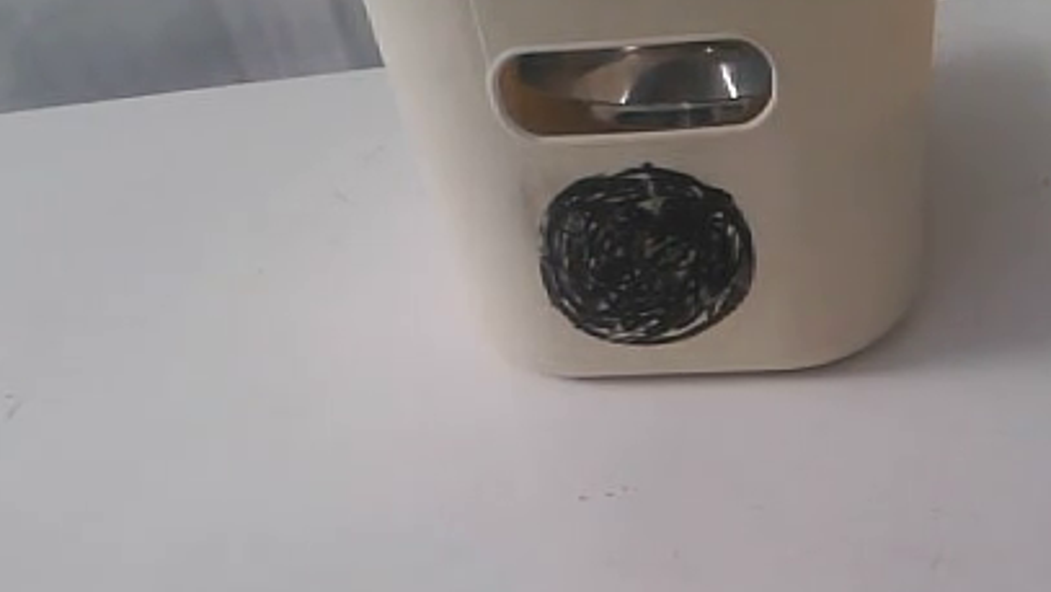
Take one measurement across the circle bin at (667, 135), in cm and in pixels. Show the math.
Real span ≈ 15.4 cm
Edge pixels: (419, 149), (923, 149)
Span in the image = 923 - 419 = 504 px
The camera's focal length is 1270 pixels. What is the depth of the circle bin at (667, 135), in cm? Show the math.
Distance = focal length · real span / span in the image = 1270 · 15.4 / 504 = 38.8 cm
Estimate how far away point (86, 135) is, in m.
0.660
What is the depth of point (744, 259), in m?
0.389
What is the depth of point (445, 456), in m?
0.414
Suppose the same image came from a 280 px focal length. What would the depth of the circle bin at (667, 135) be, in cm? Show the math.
Distance = focal length · real span / span in the image = 280 · 15.4 / 504 = 8.6 cm
